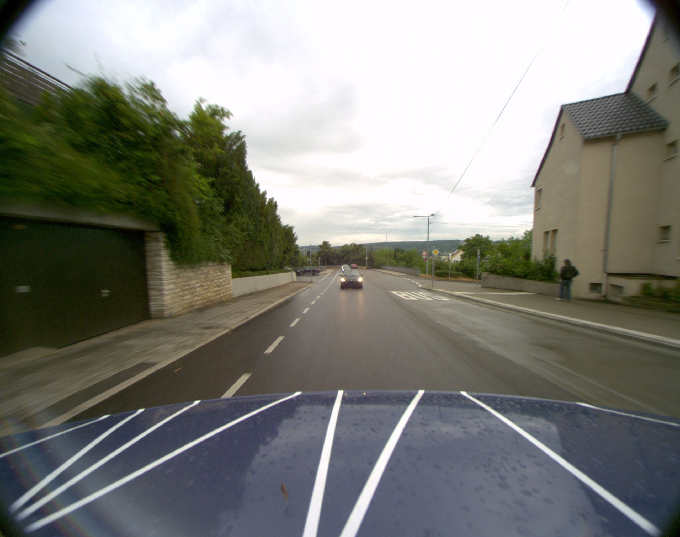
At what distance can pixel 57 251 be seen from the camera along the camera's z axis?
4.85m

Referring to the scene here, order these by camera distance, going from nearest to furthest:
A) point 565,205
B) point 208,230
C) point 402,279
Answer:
point 208,230
point 565,205
point 402,279

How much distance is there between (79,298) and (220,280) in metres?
5.16

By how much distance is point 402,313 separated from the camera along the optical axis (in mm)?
8596

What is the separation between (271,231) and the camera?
57.2ft

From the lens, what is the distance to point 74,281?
516 cm

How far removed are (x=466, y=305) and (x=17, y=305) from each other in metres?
13.7

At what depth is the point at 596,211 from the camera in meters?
10.3

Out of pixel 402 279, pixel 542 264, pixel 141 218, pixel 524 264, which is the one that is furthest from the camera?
pixel 402 279

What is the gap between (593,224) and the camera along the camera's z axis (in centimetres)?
1041

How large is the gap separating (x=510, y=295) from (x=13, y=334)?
18.2m

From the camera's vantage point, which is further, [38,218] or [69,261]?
[69,261]

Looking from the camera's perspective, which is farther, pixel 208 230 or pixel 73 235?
pixel 208 230

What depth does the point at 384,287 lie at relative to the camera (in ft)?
64.4

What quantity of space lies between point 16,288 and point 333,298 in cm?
1038

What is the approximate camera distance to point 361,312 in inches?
349

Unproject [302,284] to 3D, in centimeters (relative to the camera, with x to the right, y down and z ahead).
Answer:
(-345, 124, 2145)

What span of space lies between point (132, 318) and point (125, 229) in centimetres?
245

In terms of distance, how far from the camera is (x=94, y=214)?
15.8ft

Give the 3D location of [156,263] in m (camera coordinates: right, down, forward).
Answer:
(-5.37, -0.22, 6.94)

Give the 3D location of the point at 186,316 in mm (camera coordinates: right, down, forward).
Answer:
(-5268, 1533, 8151)

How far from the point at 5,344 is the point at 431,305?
11.9m

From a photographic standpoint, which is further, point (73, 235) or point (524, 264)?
point (524, 264)
